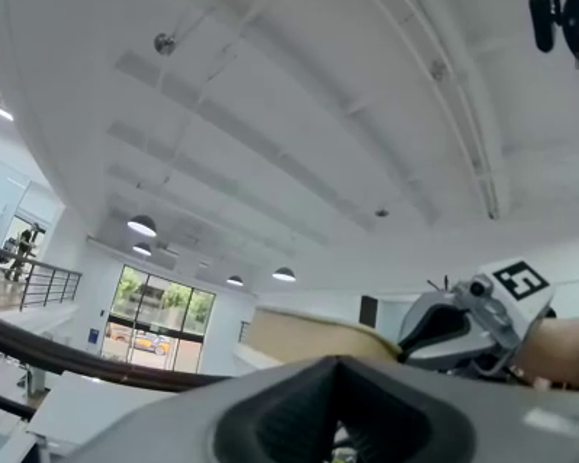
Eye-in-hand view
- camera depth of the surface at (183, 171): 14.1ft.
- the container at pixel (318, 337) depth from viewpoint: 0.5ft.
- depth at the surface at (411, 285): 13.5ft.
